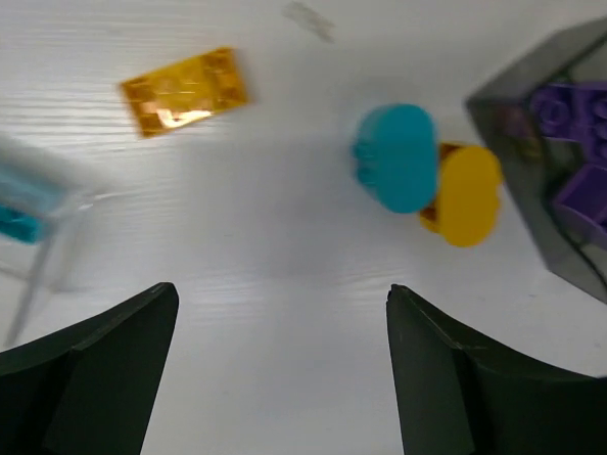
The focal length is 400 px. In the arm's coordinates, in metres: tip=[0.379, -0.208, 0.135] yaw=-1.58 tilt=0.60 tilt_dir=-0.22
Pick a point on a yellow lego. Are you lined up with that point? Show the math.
Yellow lego: pixel (199, 87)
Going straight down, the gripper lands at: (255, 220)
Error right in the picture ~ -0.030 m
Error up in the picture ~ 0.080 m
Picture right, in the arm's axes = (cos(yaw), sin(yaw)) = (cos(-1.58), sin(-1.58)) = (-0.009, -1.000)
Picture up, in the arm's axes = (-sin(yaw), cos(yaw)) = (1.000, -0.009)
Move = error right * picture right + error up * picture up = -0.030 * (-0.009, -1.000) + 0.080 * (1.000, -0.009) = (0.080, 0.029) m
Goal = tip + move = (0.379, -0.208) + (0.080, 0.029) = (0.459, -0.179) m
Distance to move = sqrt(0.080**2 + 0.029**2) = 0.085 m
Lined up (within 0.02 m)? 0.085 >= 0.02, so no
